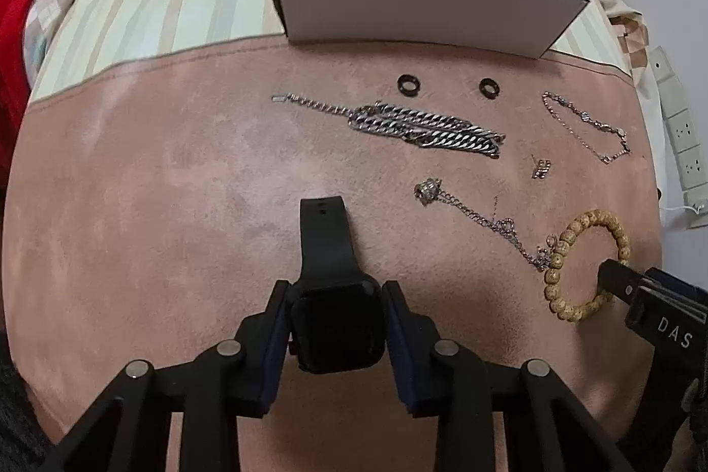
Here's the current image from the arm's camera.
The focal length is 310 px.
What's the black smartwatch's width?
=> I'd put it at 3.0 cm.
